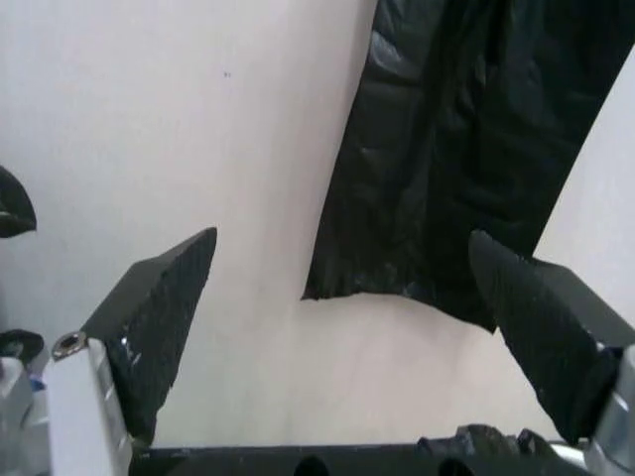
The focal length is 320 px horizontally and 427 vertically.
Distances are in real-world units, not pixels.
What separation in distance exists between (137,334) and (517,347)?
0.354ft

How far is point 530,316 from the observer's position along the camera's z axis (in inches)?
3.62

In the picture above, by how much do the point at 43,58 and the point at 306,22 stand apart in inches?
10.68

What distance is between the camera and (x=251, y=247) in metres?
0.43

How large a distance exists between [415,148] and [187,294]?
0.34 m

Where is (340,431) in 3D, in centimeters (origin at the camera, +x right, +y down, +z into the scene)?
(4.4, 25.4, 57.0)

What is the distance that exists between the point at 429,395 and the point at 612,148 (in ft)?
1.34

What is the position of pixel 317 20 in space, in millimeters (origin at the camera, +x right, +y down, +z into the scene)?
(1, -184, 358)

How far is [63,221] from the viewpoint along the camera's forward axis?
375 mm

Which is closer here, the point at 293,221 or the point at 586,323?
the point at 586,323

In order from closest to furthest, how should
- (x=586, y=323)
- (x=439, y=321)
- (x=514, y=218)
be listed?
(x=586, y=323) → (x=514, y=218) → (x=439, y=321)

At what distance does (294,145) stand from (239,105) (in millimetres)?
73

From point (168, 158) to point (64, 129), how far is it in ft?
0.35

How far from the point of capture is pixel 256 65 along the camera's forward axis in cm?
36.1

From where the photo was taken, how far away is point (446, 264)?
1.503 ft

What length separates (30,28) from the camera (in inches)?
12.36

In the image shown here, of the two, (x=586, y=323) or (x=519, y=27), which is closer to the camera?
(x=586, y=323)

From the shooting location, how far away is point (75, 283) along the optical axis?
1.312 feet

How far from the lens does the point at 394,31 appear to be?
30.5cm

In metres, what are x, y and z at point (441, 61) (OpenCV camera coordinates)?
(0.141, -0.151, 0.361)

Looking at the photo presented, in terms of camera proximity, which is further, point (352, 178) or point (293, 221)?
point (293, 221)

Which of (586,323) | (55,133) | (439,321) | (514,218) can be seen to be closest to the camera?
(586,323)

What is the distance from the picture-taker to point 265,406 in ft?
1.70
